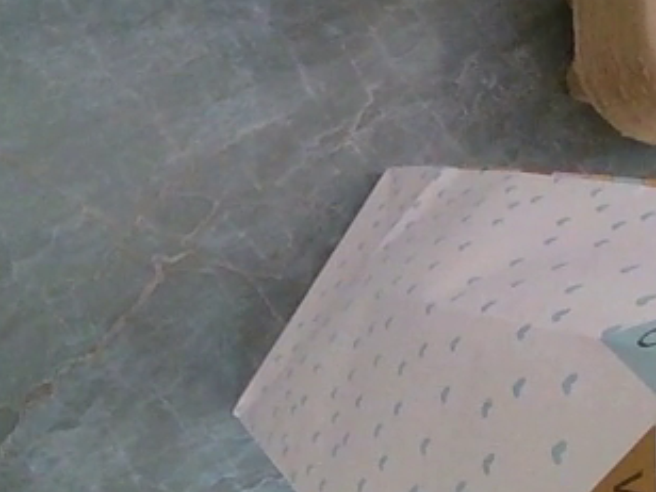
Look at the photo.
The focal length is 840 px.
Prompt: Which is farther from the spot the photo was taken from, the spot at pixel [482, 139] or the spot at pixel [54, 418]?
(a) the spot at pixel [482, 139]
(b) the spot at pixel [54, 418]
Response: (a)

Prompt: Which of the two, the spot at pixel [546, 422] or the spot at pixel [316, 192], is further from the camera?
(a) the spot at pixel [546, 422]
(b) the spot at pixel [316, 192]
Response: (b)

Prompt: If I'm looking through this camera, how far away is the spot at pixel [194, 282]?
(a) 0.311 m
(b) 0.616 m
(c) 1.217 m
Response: (a)

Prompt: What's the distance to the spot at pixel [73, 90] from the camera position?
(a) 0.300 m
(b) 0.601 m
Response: (a)

